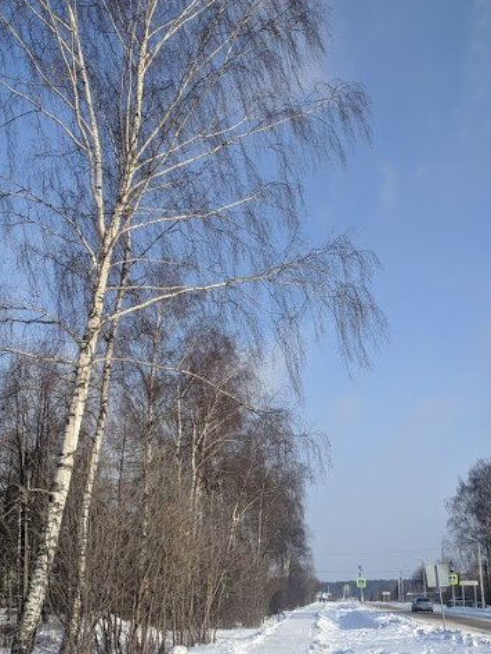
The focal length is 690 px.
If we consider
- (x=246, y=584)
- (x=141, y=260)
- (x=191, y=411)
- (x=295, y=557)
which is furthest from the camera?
(x=295, y=557)

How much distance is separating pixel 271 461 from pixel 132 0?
63.2 ft

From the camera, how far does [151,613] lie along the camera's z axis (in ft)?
47.8

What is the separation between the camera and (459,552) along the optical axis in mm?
75736

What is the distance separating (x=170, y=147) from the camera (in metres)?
10.2

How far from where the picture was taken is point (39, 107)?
9.79 metres

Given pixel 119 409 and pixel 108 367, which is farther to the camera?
pixel 119 409

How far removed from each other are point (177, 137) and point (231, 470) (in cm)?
1767

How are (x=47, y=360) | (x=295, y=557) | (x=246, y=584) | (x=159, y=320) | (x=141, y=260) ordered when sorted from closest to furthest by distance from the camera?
(x=47, y=360) → (x=141, y=260) → (x=159, y=320) → (x=246, y=584) → (x=295, y=557)

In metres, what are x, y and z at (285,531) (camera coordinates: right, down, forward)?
(2.68, 13.84, 45.91)

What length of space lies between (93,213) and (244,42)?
132 inches

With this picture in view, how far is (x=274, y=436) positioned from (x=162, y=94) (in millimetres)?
5787

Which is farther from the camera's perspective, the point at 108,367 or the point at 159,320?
the point at 159,320

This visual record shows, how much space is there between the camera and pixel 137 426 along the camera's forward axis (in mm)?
16743

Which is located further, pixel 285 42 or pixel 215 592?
pixel 215 592

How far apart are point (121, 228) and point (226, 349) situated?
22.1 ft

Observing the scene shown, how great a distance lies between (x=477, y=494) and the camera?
184 ft

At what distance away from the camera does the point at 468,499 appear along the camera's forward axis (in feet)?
194

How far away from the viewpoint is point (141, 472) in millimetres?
14202

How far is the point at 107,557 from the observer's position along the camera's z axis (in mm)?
10874

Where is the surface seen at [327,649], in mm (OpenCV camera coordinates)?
(2325, 9212, 19265)

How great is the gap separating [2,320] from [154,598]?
8.24 m

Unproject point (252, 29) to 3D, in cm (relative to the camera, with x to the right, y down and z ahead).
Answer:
(8, -433, 1051)
